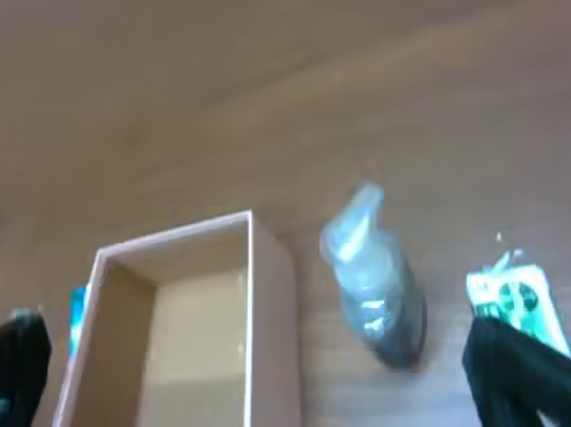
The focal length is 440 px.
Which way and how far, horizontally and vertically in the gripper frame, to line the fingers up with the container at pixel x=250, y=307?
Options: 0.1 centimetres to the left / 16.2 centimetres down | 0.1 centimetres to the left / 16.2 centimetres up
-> 0.1 centimetres to the left / 16.2 centimetres down
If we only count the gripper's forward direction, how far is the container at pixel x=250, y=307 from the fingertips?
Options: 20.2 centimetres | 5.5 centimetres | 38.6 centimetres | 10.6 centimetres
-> 20.2 centimetres
